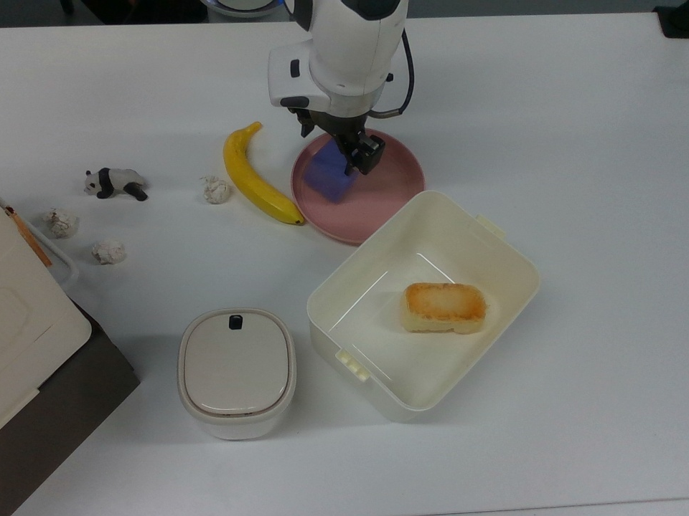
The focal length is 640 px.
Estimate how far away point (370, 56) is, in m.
0.61
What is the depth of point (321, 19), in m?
0.60
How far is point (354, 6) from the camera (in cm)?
56.2
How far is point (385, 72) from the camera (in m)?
0.67
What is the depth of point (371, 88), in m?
0.67
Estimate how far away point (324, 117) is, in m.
0.75
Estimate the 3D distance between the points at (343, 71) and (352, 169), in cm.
24.6
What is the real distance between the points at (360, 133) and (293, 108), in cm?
11.0
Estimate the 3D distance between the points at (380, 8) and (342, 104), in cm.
14.2
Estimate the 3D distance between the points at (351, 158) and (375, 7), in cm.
28.6
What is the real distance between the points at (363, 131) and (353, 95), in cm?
12.4
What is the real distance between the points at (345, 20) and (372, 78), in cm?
9.8
